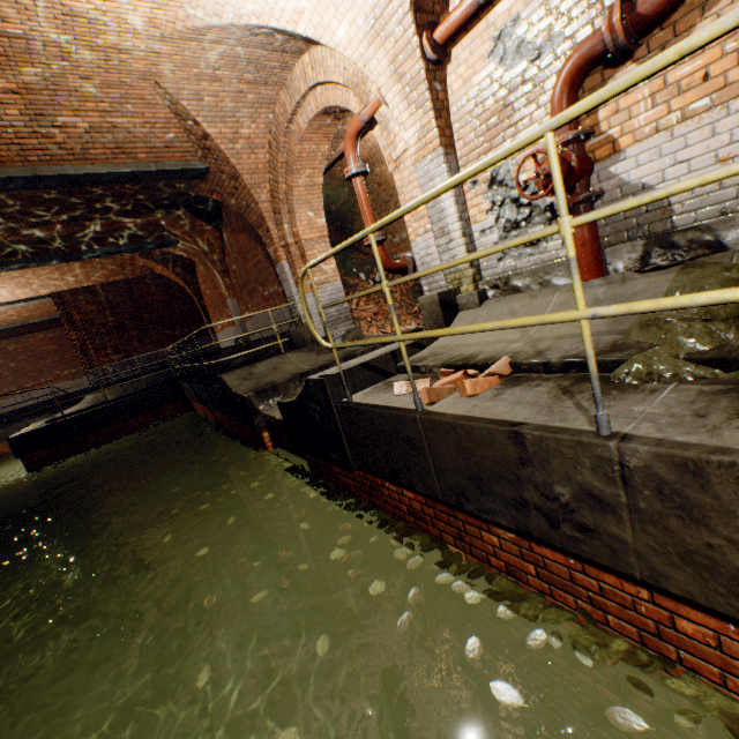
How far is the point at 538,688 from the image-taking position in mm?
2676

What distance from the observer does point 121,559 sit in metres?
12.0

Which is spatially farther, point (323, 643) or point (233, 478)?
point (233, 478)

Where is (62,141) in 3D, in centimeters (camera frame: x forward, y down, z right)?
(578, -357, -479)

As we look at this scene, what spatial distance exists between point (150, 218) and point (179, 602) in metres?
10.3

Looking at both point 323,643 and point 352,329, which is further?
point 352,329

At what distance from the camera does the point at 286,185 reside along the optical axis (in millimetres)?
7496

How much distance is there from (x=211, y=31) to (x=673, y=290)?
6.00m

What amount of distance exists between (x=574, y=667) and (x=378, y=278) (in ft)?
37.4

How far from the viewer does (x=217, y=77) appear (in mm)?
5715

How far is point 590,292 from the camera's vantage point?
10.8 ft

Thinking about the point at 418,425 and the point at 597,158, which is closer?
the point at 418,425

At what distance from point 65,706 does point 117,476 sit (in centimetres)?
657

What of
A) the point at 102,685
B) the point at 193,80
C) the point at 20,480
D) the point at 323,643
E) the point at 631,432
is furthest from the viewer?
the point at 20,480

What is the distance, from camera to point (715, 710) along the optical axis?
5.17 feet

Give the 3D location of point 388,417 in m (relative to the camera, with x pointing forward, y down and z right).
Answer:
(2.93, 0.38, 0.15)

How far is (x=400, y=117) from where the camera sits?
4391 mm

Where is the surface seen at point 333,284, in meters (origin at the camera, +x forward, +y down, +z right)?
(8.27, -1.90, -0.81)

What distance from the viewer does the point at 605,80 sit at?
9.80 ft

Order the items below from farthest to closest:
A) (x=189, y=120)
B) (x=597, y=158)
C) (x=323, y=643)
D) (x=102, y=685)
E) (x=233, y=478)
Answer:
(x=233, y=478) > (x=102, y=685) > (x=189, y=120) > (x=597, y=158) > (x=323, y=643)

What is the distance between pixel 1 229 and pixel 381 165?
936 cm

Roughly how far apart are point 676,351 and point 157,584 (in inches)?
527

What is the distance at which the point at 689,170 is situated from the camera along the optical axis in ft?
9.11
